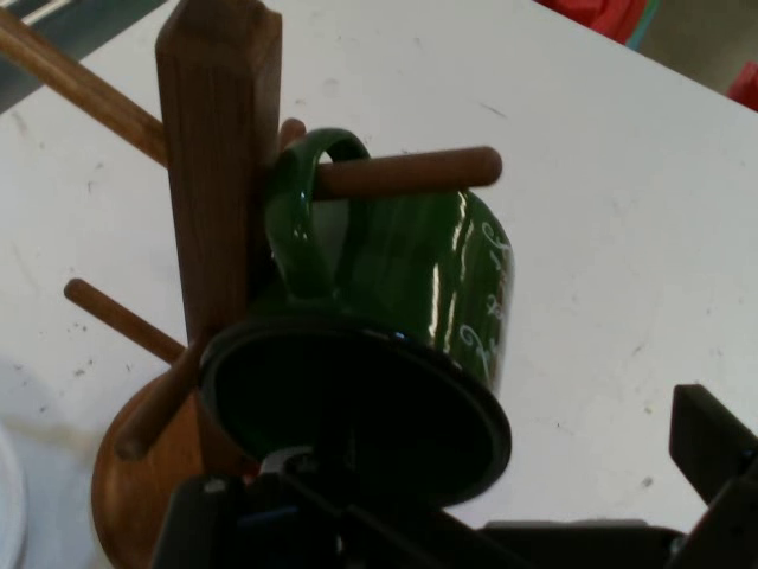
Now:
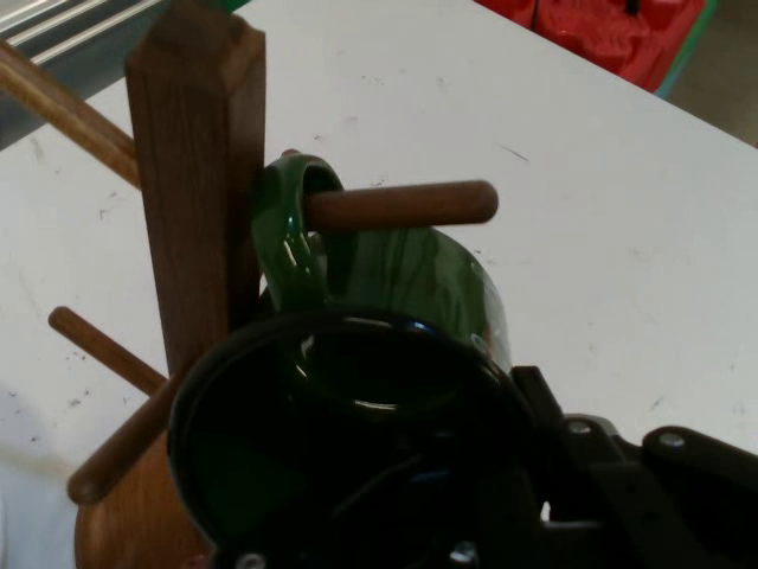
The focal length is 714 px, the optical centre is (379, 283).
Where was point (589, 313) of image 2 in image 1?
[571, 265]
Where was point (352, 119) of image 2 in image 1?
[332, 81]
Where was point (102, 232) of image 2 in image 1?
[92, 205]
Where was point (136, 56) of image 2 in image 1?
[167, 41]
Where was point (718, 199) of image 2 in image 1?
[691, 149]
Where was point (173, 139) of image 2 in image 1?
[200, 118]
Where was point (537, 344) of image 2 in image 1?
[522, 297]
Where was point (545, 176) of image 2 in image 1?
[524, 132]
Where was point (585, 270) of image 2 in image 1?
[566, 224]
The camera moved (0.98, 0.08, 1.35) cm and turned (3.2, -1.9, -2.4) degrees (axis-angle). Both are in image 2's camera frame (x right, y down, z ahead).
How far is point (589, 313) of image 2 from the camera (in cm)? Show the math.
Match in image 1: (571, 265)
Lens distortion: small
Corrected for the turn = (571, 265) rotated by (-3.2, 1.9, 2.4) degrees = (596, 314)
Shift in x = 596 − 589 = 7 px, too small to triangulate
Depth by eye ≈ 51.3 cm
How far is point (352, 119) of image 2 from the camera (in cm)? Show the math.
Match in image 1: (332, 81)
Lens distortion: small
Corrected for the turn = (332, 81) rotated by (-3.2, 1.9, 2.4) degrees = (364, 122)
Shift in x = 364 − 352 = 12 px
Pixels from centre = 364 − 379 = -15 px
Depth = (focal length × move right − pixels from centre × move ahead) / shift = (714 × 0.98 − (-15) × 1.35) / 12 = (699.72 − (-20.25)) / 12 = 719.97 / 12 = 60.0 cm
